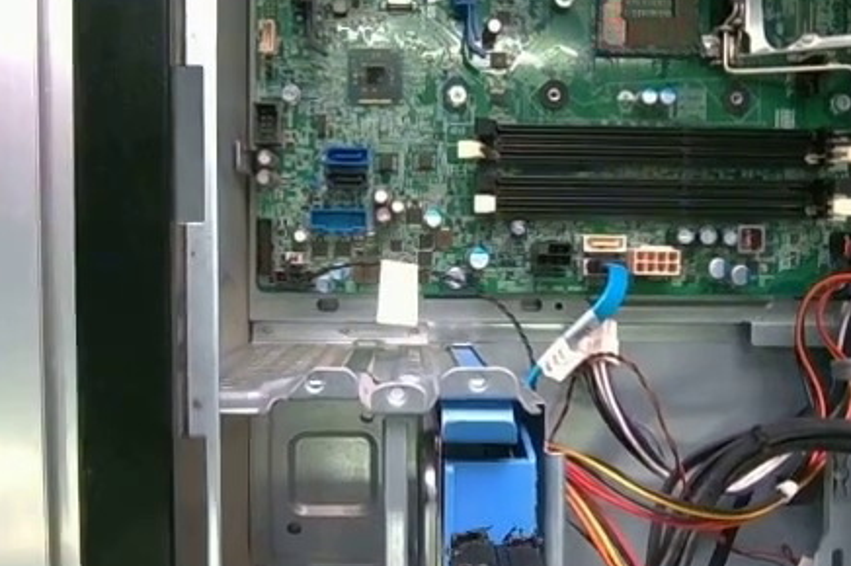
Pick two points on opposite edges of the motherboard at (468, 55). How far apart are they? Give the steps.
Actual span ≈ 23.3 cm
Edge pixels: (256, 55), (840, 55)
Span in pixels = 840 − 256 = 584 px
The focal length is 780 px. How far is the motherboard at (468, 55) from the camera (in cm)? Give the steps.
Distance from the camera = focal length × actual span ÷ span in pixels = 780 × 23.3 ÷ 584 = 31.1 cm
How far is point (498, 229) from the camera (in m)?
0.313
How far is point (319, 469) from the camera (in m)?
0.331
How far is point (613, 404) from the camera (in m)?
0.304
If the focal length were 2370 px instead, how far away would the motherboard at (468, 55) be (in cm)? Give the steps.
Distance from the camera = focal length × actual span ÷ span in pixels = 2370 × 23.3 ÷ 584 = 94.6 cm
